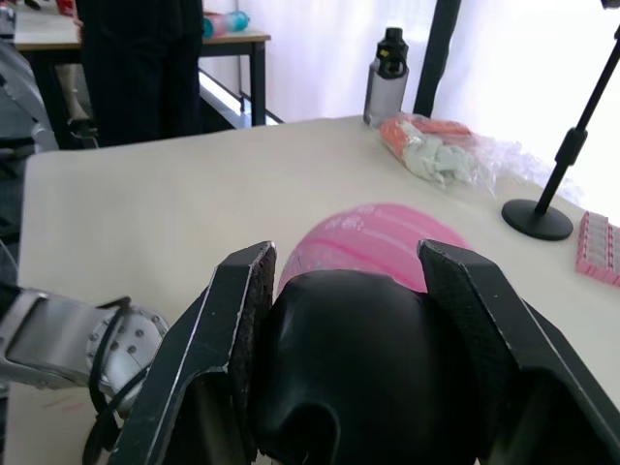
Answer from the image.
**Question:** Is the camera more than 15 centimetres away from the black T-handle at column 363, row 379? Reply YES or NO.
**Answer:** NO

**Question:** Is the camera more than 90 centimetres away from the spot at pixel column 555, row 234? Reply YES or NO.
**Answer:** NO

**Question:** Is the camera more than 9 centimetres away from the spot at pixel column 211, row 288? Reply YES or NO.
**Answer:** NO

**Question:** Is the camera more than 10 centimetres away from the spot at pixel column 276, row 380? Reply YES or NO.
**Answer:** NO

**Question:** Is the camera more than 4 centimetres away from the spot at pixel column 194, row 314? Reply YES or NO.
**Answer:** YES

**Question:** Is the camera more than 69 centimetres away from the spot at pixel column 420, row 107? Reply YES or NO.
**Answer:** YES

